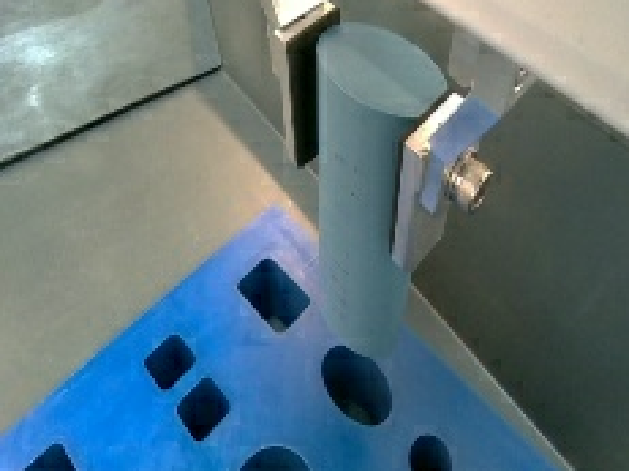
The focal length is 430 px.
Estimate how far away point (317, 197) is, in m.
0.392
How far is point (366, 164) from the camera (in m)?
0.126
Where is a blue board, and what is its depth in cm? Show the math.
Position in the image: (230, 393)
Edges: (28, 415), (496, 415)
Apparent size = 496 - 28 = 468 px
Physical size ≈ 25.6 cm
Distance = focal length · physical size / apparent size = 430 · 25.6 / 468 = 23.5 cm
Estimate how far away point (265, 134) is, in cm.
43.7
